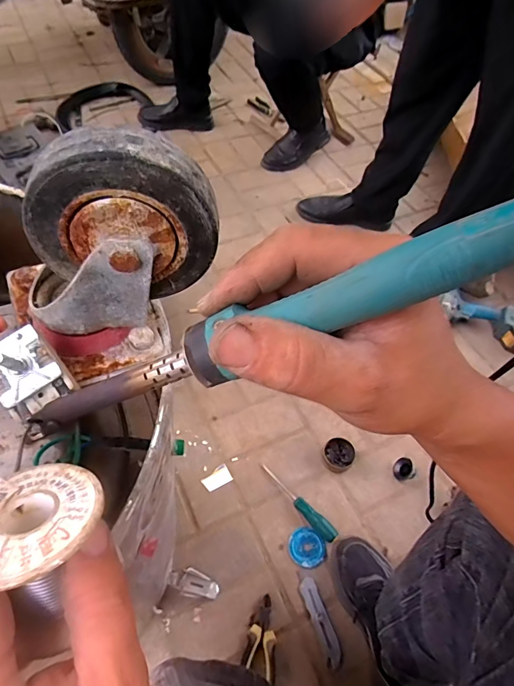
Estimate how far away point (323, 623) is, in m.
0.697
